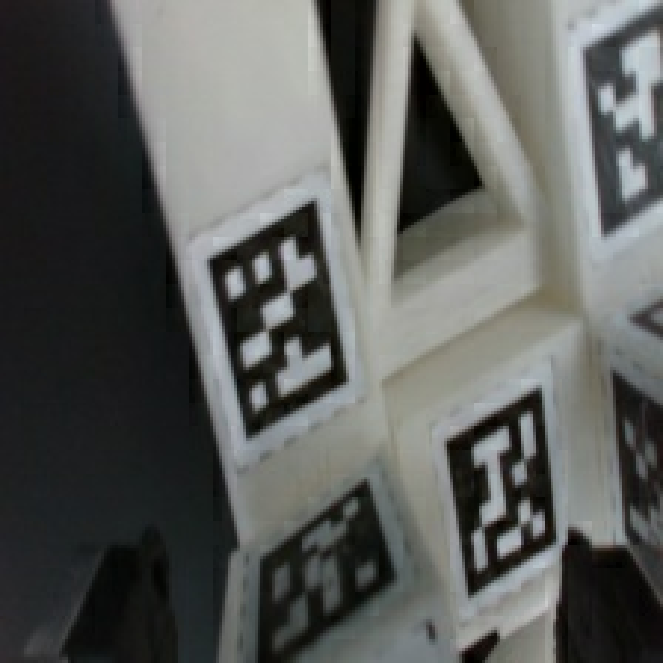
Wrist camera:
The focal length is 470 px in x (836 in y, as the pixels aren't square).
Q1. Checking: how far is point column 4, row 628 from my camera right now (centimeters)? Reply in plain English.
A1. Looking through the camera, point column 4, row 628 is about 19.1 centimeters away.

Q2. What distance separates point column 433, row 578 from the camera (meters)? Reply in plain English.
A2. Relative to the camera, point column 433, row 578 sits at a depth of 0.065 meters.

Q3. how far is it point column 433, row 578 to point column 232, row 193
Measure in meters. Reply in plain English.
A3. The distance separating point column 433, row 578 and point column 232, row 193 is roughly 0.049 meters.

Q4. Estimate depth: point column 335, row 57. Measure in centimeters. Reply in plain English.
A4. Looking through the camera, point column 335, row 57 is about 16.5 centimeters away.

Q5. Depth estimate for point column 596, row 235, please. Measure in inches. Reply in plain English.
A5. Relative to the camera, point column 596, row 235 sits at a depth of 3.7 inches.

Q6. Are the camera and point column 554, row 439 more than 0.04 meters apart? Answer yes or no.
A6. Yes

